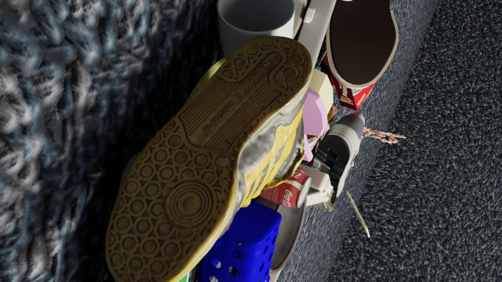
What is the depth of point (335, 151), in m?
0.97
